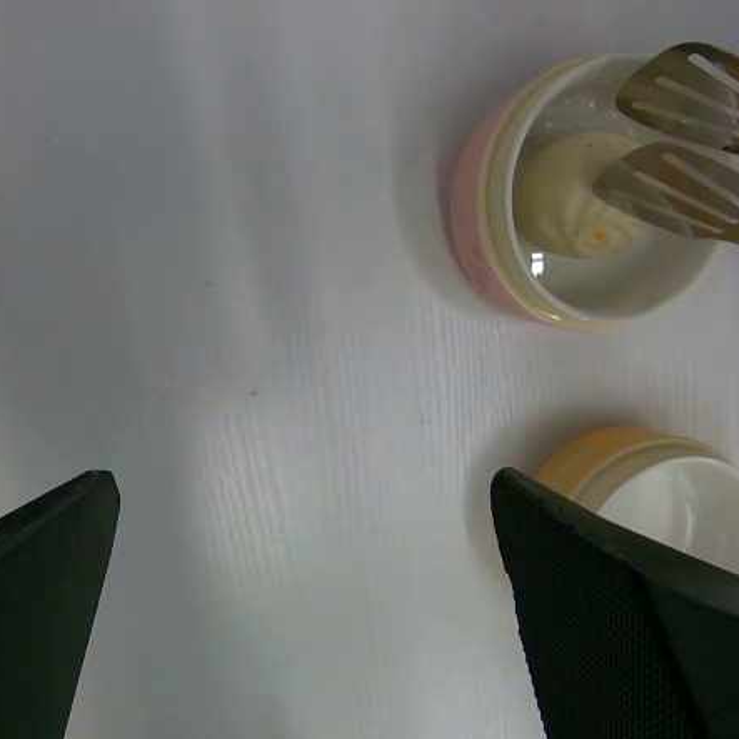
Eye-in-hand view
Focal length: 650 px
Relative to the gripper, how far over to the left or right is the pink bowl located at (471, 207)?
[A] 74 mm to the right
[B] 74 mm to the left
A
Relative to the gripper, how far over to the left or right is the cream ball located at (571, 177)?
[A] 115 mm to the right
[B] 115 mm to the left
A
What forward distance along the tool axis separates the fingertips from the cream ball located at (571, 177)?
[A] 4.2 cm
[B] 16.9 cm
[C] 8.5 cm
B
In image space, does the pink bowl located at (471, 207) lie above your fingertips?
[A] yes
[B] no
A
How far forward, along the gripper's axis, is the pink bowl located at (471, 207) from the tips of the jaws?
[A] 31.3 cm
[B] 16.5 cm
B
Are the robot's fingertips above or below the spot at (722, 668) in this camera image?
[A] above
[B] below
A
